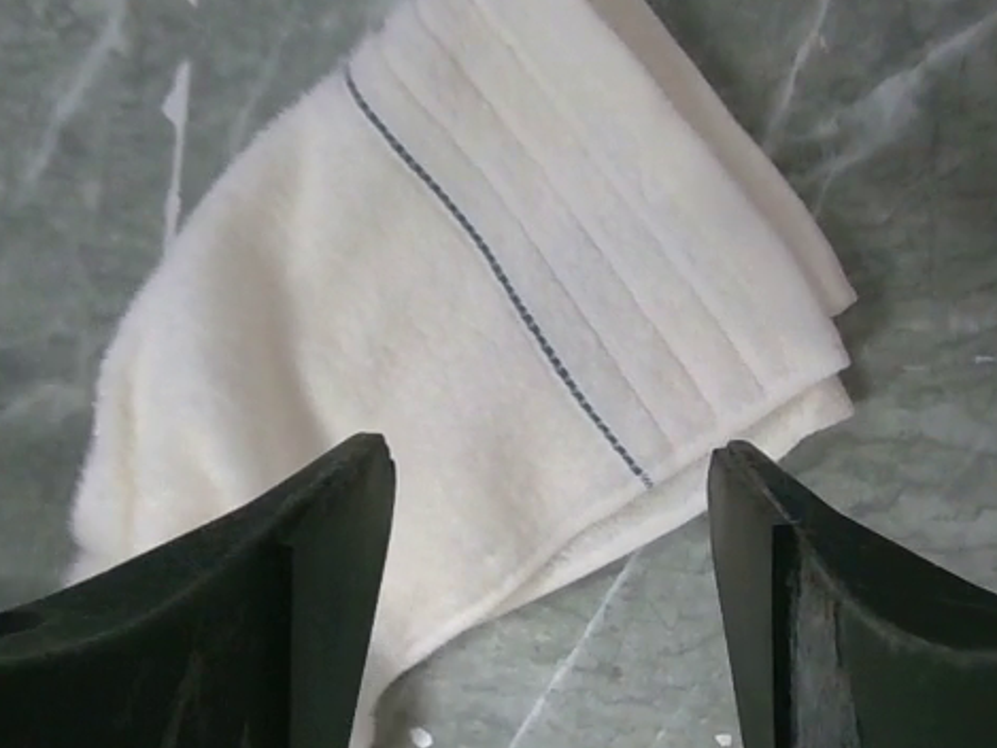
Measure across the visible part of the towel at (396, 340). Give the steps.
Physical size ≈ 16.2 cm
Edges: (247, 150), (581, 577)
Apparent size = √((581 − 247)² + (577 − 150)²) = 542 px
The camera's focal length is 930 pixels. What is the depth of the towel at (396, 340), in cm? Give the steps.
Depth = focal length × physical size / apparent size = 930 × 16.2 / 542 = 27.8 cm
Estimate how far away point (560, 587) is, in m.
0.27
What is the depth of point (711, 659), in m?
0.26
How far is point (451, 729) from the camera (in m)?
0.29
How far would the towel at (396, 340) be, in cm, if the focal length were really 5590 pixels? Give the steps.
Depth = focal length × physical size / apparent size = 5590 × 16.2 / 542 = 167.1 cm
